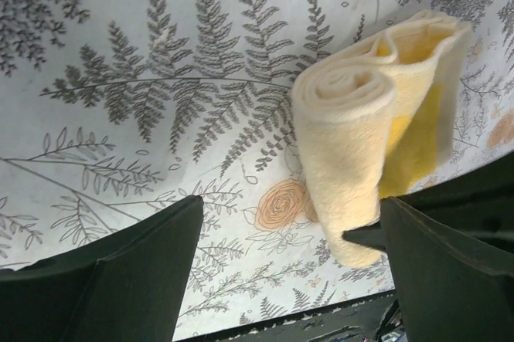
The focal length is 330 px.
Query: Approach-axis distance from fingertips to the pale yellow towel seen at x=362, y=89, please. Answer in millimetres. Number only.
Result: 33
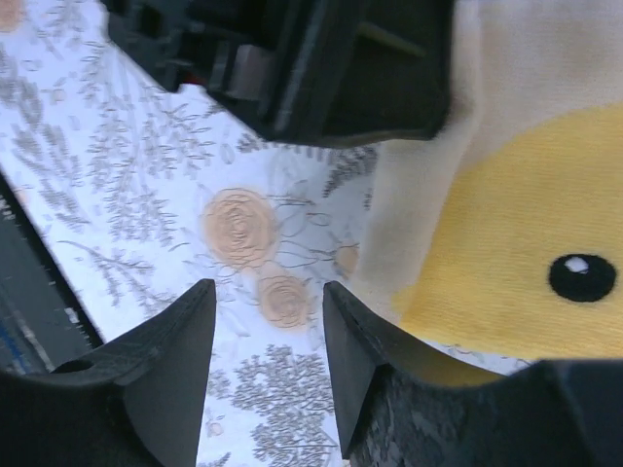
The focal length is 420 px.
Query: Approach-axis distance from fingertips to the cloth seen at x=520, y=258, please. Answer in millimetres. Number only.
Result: 9
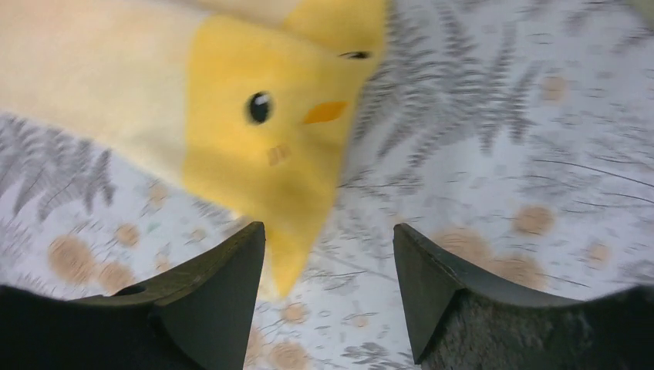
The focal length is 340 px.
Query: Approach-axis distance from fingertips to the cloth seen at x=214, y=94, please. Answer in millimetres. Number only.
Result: 96
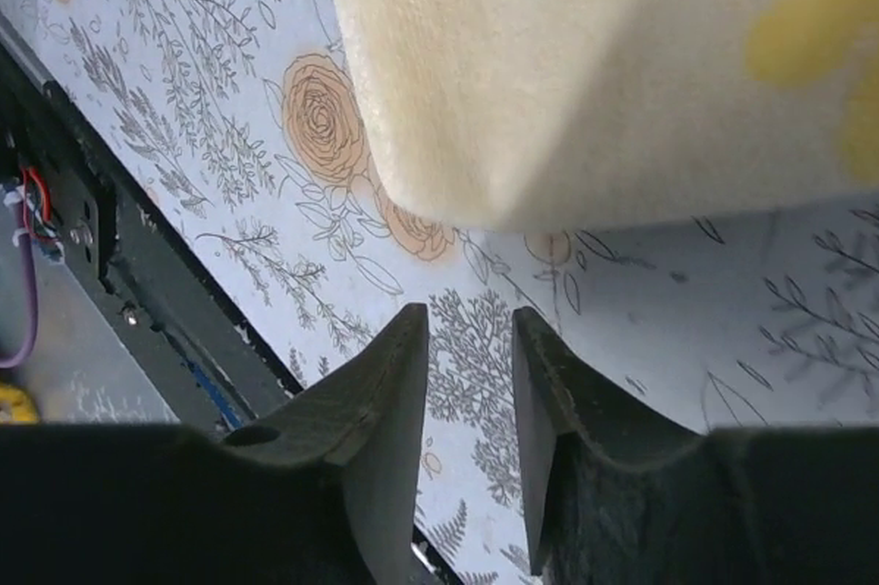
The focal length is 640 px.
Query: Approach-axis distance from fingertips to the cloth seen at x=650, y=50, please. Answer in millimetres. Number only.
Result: 15
